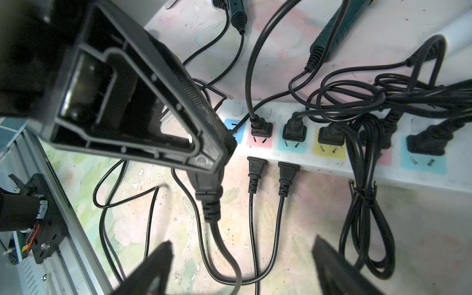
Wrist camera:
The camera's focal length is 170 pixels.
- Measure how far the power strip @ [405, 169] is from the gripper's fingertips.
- ~7.4 in.
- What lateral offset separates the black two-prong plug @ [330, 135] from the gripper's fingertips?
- Right: 4.0 in.
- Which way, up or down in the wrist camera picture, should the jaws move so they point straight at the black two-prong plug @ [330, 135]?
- Up.
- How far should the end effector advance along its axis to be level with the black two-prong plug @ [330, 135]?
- ~4.3 in.
